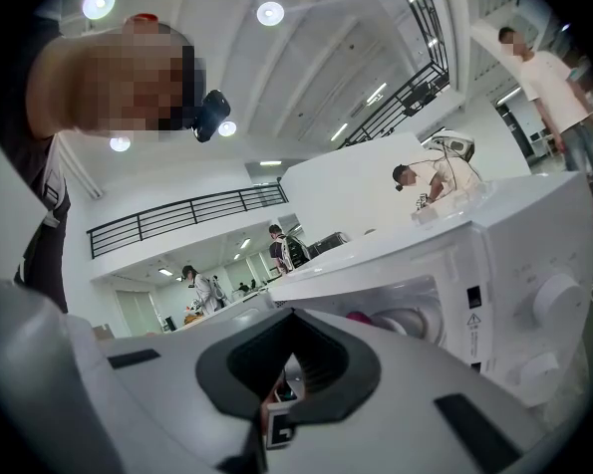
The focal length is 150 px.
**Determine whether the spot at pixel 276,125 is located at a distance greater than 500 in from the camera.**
No

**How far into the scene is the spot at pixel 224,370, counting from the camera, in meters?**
0.070 m

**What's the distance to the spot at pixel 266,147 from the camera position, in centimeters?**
599.1 cm

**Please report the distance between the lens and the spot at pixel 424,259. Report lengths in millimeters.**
118 mm

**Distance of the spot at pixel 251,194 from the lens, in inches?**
196.8 in

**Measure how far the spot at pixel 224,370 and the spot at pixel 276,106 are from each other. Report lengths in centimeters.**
696.4 cm

